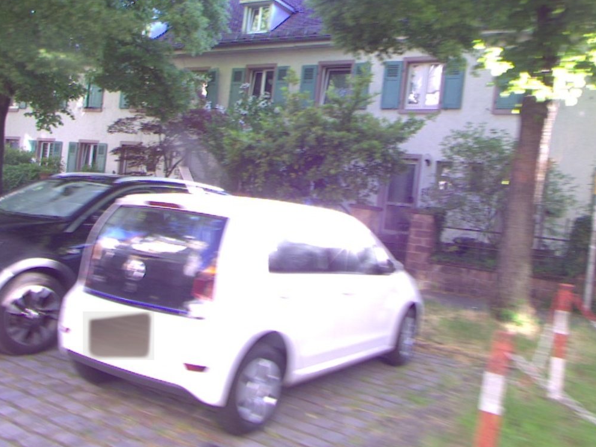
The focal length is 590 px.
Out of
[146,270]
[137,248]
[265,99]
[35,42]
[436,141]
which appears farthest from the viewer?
[265,99]

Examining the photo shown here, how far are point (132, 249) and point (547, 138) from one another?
602cm

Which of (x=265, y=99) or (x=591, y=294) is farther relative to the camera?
(x=265, y=99)

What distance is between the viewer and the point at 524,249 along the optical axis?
788 cm

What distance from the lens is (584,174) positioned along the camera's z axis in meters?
14.2

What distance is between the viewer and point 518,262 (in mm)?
7875

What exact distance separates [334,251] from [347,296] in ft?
1.18

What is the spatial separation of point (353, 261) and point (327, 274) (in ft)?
1.70

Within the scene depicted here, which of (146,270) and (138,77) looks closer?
(146,270)

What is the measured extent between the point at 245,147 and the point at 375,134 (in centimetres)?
297

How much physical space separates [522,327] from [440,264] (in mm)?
4389

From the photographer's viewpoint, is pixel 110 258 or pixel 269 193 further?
pixel 269 193

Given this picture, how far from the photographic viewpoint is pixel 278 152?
44.2 ft

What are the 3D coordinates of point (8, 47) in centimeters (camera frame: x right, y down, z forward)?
(-337, -198, 713)

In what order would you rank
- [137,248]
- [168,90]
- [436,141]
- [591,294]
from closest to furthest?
[137,248], [591,294], [168,90], [436,141]

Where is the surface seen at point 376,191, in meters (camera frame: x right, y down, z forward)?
(1.92, -0.75, 14.23)

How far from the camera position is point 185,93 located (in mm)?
17220

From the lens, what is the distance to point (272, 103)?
1959cm

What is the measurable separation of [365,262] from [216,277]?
182 cm

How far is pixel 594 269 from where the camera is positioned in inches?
403

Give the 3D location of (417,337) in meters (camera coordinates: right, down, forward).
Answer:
(1.26, 1.15, 6.15)

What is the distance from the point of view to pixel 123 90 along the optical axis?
558 inches

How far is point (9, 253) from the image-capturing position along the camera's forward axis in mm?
4807
